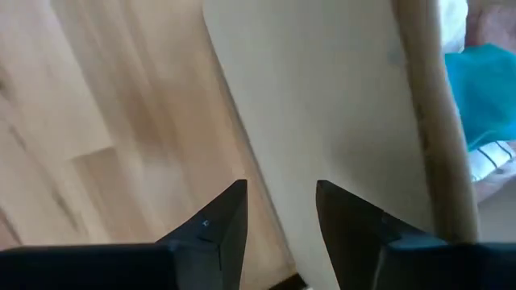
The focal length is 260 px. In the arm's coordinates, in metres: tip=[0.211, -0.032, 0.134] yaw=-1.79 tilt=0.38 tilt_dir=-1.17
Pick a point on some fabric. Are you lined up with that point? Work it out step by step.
Fabric: at (480, 68)
Spot straight below the gripper: (225, 144)
Offset right in the picture ≈ 0.162 m
Offset up in the picture ≈ 0.063 m
Picture right, in the arm's axes = (cos(yaw), sin(yaw)) = (cos(-1.79), sin(-1.79)) = (-0.217, -0.976)
Picture up, in the arm's axes = (-sin(yaw), cos(yaw)) = (0.976, -0.217)
Move = offset right × picture right + offset up × picture up = 0.162 × (-0.217, -0.976) + 0.063 × (0.976, -0.217) = (0.026, -0.172) m
New position = tip + move = (0.211, -0.032) + (0.026, -0.172) = (0.237, -0.204) m
Length of the move = √(0.026² + (-0.172)²) = 0.174 m
Lined up (within 0.02 m)? 0.174 ≥ 0.02, so no
